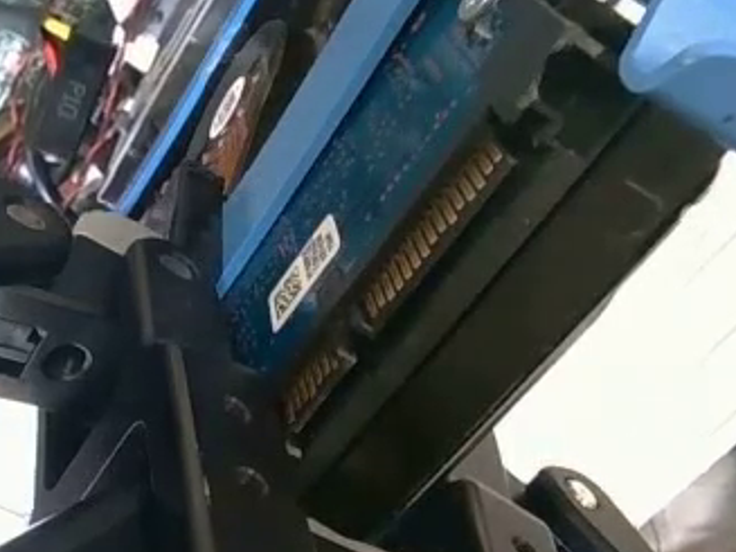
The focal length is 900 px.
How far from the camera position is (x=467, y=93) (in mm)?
104

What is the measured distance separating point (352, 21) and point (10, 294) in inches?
2.55

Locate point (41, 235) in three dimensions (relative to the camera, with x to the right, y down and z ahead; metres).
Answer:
(-0.038, -0.005, 0.101)

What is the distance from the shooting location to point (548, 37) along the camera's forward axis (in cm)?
9.5

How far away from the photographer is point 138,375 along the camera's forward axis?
0.10m

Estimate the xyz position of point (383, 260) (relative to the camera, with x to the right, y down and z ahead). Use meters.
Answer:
(0.002, -0.002, 0.106)

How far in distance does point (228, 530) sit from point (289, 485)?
0.037ft

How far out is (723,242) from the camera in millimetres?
432

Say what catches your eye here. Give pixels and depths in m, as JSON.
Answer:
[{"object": "disk", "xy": [399, 203], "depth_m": 0.106}]

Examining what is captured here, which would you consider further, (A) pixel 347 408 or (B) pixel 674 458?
(B) pixel 674 458

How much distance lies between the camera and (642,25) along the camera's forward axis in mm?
88

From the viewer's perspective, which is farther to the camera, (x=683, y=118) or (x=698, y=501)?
(x=698, y=501)

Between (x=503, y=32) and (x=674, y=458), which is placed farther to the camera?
(x=674, y=458)

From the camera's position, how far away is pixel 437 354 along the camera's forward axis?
4.02 inches

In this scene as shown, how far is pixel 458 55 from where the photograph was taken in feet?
0.35

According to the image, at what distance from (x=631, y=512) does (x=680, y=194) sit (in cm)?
46.1

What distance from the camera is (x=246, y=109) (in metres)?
0.16
